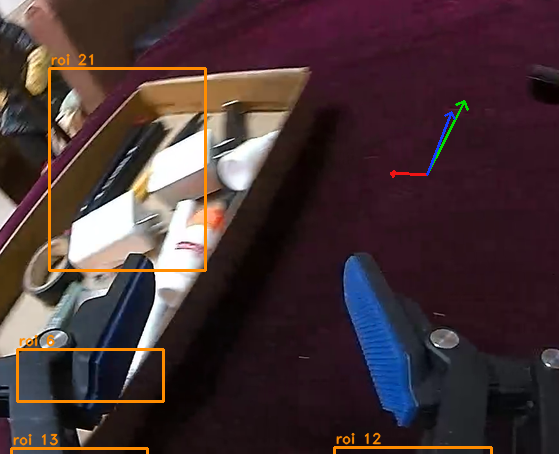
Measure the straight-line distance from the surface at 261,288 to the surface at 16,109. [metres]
1.886
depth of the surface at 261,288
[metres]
0.218
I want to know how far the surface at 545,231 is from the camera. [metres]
0.169
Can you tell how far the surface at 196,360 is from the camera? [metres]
0.203
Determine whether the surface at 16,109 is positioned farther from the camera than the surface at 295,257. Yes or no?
Yes.
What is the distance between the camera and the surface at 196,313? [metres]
0.197
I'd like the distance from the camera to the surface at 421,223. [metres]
0.204
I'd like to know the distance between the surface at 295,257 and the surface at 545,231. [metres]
0.137
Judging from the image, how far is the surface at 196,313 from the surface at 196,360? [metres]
0.029
